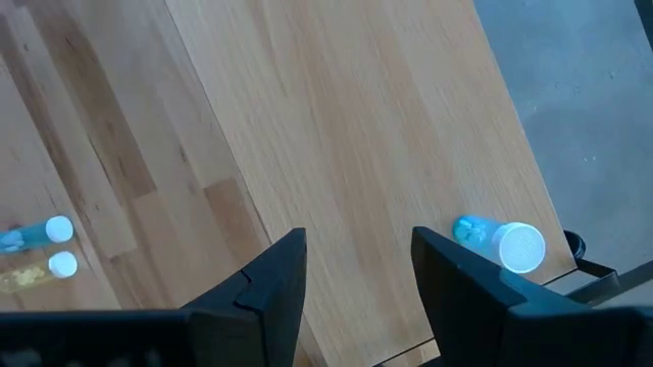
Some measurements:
1. What move in the gripper's own frame would carry the fingertips to the white-capped blue bottle seen at (x=508, y=243)? Reply in plain English.
My fingers reach the white-capped blue bottle seen at (x=508, y=243) once I move 82 mm right, 35 mm down and 56 mm forward.
2. Along the approach axis only, how far from the fingertips to the pale yellow bottle seen at (x=57, y=268)? Reply in plain English.
To be level with the pale yellow bottle seen at (x=57, y=268), the gripper must still advance 182 mm.
3. quick one: wrist camera frame, up or down for the fingers to point at the pale yellow bottle seen at (x=57, y=268)
Reply in plain English.
To line up on the pale yellow bottle seen at (x=57, y=268), the camera view shows the gripper should go down.
4. How far sideways must you move the gripper to be aligned with the pale yellow bottle seen at (x=57, y=268)? Reply in plain English.
The off-center distance of the pale yellow bottle seen at (x=57, y=268) from the gripper centerline is 289 mm left.
